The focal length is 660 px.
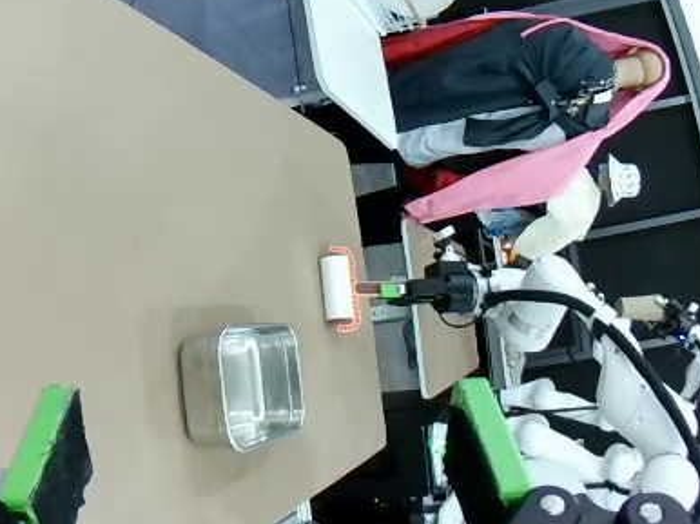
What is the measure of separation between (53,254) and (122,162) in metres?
0.14

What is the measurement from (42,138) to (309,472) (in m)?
0.59

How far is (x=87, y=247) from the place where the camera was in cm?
52.9

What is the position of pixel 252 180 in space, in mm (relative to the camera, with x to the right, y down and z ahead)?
(-128, -108, 861)

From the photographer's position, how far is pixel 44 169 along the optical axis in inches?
19.27

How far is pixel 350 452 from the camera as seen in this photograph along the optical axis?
3.414ft

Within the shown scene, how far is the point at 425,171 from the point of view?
2274mm

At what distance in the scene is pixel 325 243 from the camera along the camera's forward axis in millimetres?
1087

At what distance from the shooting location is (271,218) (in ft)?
2.93

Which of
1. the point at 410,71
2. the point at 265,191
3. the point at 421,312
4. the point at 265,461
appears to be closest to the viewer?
the point at 265,461

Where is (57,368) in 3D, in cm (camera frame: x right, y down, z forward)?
(-22.5, 8.6, 47.3)

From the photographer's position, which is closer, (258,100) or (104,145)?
(104,145)

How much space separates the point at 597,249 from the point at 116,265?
4557 millimetres

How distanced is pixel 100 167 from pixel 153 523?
0.33 meters

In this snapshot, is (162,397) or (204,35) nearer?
(162,397)

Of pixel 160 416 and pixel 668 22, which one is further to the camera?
pixel 668 22

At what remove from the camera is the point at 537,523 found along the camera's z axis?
10.7 centimetres

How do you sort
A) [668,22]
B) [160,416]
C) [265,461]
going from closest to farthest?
1. [160,416]
2. [265,461]
3. [668,22]

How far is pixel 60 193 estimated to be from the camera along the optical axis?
0.51m

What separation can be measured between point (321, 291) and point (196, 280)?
1.183ft

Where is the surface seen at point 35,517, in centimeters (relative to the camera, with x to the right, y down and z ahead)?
(-6.3, 5.4, 11.7)

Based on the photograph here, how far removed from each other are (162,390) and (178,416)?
36 mm

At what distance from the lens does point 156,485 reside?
1.857 feet
